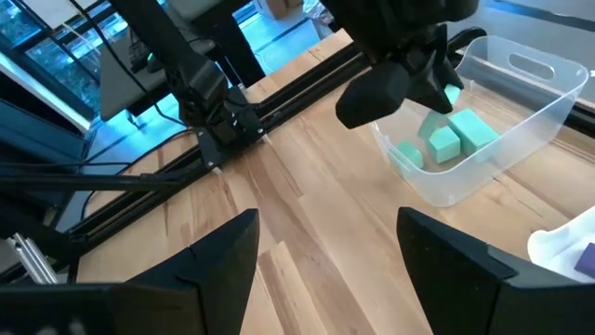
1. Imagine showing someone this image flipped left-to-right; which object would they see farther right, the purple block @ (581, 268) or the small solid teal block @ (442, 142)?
the small solid teal block
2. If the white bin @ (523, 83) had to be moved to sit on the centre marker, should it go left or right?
left
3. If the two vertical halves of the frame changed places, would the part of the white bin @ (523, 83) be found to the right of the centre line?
no
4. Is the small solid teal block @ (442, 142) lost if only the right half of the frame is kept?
no
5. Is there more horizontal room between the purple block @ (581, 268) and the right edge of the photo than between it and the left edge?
no
